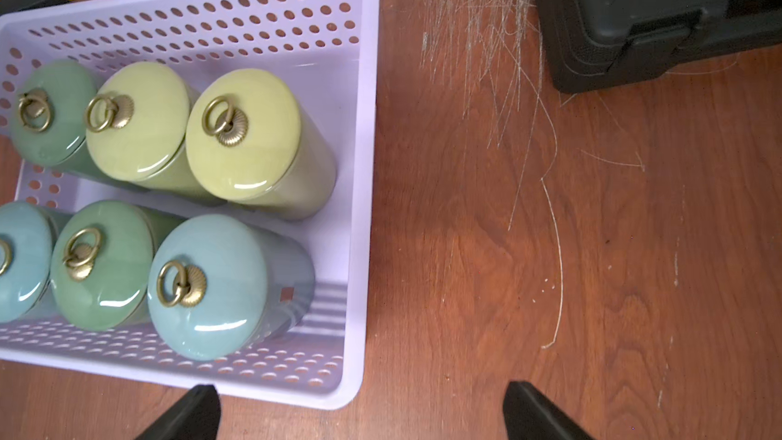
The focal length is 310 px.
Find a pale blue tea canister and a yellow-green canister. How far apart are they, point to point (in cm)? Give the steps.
Pale blue tea canister: at (12, 242), depth ≈ 20.7 cm
Yellow-green canister: at (137, 110), depth ≈ 19.9 cm
Offset across the image ≈ 12.1 cm
Depth offset = 20.7 - 19.9 = 0.8 cm
Distance = √(offset across the image² + depth offset²) = √(12.1² + 0.8²) = 12.1 cm
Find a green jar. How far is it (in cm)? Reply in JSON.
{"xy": [110, 240], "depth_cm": 19.4}
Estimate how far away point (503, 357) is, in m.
0.216
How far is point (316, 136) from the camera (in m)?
0.208
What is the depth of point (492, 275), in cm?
22.5
